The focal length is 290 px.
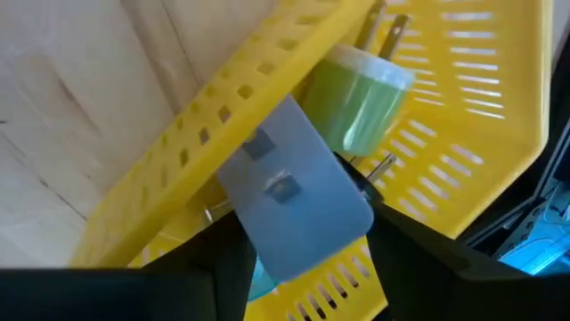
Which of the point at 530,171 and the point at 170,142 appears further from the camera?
the point at 530,171

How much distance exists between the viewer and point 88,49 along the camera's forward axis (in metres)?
0.082

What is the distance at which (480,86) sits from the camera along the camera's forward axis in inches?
4.21

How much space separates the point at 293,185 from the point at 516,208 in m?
0.282

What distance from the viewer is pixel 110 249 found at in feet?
0.189

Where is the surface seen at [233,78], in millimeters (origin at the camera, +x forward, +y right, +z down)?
(82, -15, -24)

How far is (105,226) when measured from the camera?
0.260 feet

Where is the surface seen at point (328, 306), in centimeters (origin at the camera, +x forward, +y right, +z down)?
(13.6, 2.0, 6.8)

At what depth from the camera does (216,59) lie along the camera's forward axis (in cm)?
10.0

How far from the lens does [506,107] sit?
0.107 metres

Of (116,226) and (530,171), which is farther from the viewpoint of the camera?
(530,171)

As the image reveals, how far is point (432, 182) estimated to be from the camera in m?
0.133

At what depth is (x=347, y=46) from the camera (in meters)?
0.096

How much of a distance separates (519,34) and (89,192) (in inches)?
5.73

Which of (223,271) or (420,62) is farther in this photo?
(420,62)

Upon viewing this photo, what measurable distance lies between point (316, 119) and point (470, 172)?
76 millimetres

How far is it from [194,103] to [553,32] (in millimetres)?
225

